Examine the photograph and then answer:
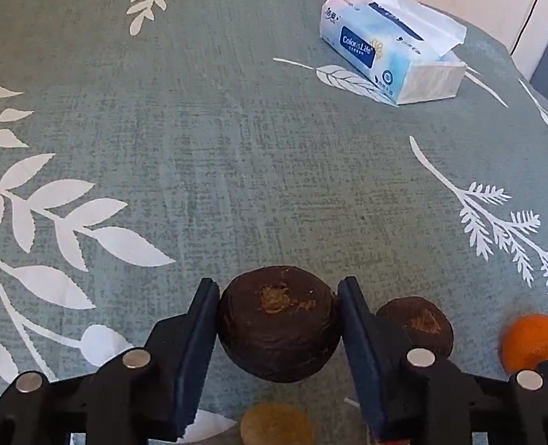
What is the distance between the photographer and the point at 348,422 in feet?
0.468

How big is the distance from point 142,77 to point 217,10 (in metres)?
0.137

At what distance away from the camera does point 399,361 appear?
0.080m

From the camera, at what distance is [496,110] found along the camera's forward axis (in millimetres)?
337

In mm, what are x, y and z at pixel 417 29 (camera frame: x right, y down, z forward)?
(131, -173, 287)

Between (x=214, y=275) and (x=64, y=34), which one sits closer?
(x=214, y=275)

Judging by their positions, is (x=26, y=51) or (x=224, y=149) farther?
(x=26, y=51)

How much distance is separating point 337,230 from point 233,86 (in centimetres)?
13.5

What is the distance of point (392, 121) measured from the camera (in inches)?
10.78

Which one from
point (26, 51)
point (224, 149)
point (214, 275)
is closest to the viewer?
point (214, 275)

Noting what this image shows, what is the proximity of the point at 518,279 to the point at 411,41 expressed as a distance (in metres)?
0.210

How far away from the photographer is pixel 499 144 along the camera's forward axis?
29.8cm

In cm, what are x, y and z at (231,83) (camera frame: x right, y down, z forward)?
(-3.2, -10.3, 26.2)

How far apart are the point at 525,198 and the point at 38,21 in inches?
18.86

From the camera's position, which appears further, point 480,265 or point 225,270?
point 480,265

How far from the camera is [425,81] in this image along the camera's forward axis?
0.284 metres

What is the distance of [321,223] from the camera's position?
205 mm

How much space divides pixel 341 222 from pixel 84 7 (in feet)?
1.074

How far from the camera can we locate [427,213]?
8.88 inches

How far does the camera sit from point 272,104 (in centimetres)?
25.7

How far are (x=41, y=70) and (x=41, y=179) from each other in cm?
11.9

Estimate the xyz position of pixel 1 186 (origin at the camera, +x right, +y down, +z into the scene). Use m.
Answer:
(-0.155, -0.017, 0.170)

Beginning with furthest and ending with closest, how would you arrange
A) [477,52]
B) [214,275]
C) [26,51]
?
1. [477,52]
2. [26,51]
3. [214,275]
